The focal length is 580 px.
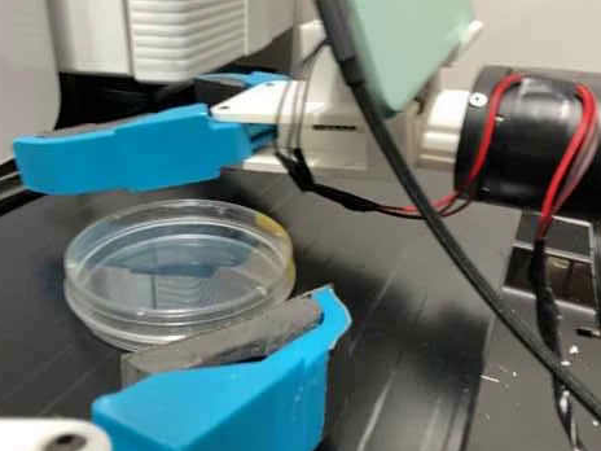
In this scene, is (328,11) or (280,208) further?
(280,208)

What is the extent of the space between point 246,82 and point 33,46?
0.134 meters

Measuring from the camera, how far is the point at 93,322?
0.662 feet

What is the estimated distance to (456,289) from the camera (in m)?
0.255

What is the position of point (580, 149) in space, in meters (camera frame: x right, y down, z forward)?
(0.093, -0.025, 0.203)

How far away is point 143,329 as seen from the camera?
0.197 meters

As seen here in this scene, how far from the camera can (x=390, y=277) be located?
262 millimetres

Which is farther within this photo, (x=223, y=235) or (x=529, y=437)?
(x=529, y=437)

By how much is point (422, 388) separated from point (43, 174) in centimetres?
18.6

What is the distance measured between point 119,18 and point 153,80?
45mm

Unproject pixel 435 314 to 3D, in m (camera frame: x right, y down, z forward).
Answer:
(0.054, 0.035, 0.238)

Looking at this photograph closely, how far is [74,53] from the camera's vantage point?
403 mm

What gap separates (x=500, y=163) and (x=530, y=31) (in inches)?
20.87

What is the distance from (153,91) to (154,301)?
25.3cm

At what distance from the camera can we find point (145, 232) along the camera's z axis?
258 millimetres

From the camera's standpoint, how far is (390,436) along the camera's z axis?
0.176 m

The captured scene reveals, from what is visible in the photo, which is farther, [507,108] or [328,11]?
[507,108]

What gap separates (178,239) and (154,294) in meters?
0.046

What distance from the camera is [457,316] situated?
236mm

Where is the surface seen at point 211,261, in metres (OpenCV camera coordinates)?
(-0.038, 0.015, 0.246)

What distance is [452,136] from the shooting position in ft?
0.780

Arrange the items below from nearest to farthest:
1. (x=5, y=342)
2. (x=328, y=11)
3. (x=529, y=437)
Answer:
(x=328, y=11)
(x=5, y=342)
(x=529, y=437)

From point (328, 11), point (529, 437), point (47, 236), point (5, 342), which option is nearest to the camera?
point (328, 11)
